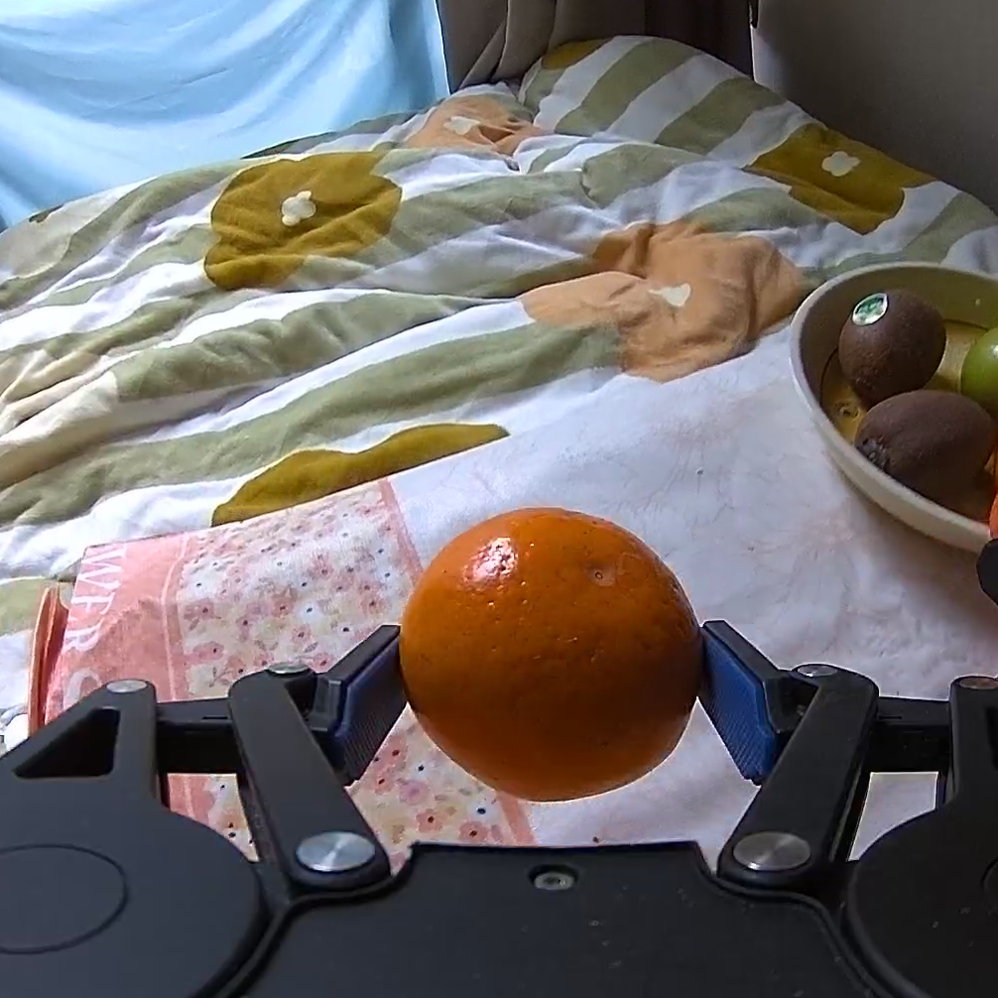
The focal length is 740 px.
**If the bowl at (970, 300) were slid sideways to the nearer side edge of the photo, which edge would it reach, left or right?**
right

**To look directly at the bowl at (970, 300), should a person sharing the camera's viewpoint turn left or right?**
right

